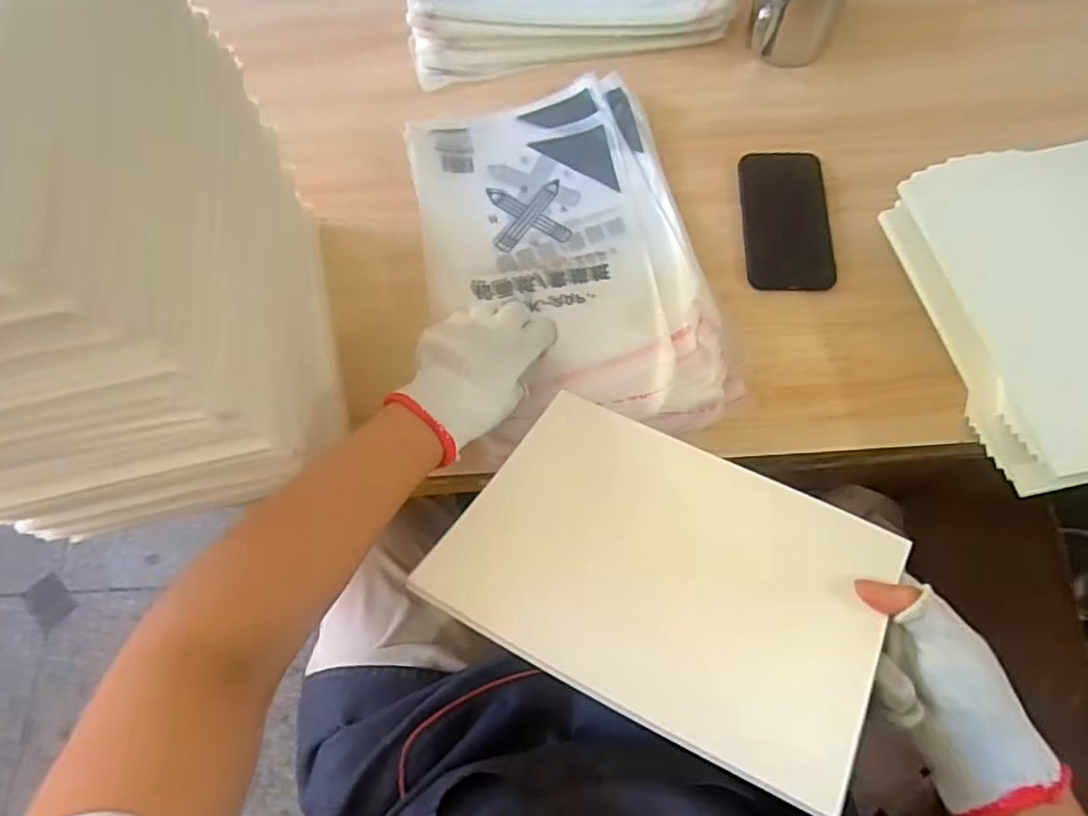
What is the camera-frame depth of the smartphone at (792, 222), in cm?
60.1
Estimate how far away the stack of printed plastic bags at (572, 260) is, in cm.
57.0
